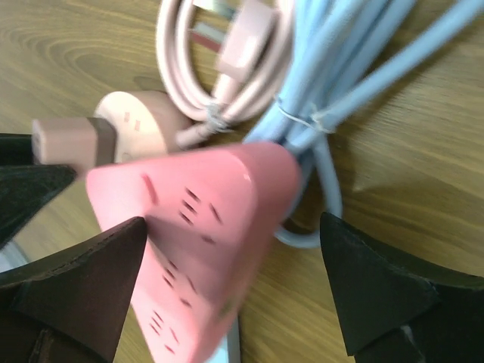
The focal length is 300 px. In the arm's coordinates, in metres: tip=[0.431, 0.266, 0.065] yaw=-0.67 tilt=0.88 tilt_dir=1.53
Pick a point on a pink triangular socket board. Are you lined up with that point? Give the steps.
Pink triangular socket board: pixel (214, 204)
Going straight down, the gripper lands at: (233, 222)
Error right in the image ≈ 0.016 m, after correcting for the viewing angle (in raw pixels, the point is left of the landing spot)
Error up in the image ≈ 0.019 m
Image right, in the arm's axes = (cos(yaw), sin(yaw)) = (cos(-0.67), sin(-0.67)) = (0.784, -0.621)
Image up, in the arm's axes = (-sin(yaw), cos(yaw)) = (0.621, 0.784)
Move = error right × image right + error up × image up = 0.016 × (0.784, -0.621) + 0.019 × (0.621, 0.784) = (0.024, 0.005) m
New position = tip + move = (0.431, 0.266) + (0.024, 0.005) = (0.455, 0.271) m
Length of the move = √(0.024² + 0.005²) = 0.025 m
Lined up (within 0.02 m)? 0.025 ≥ 0.02, so no
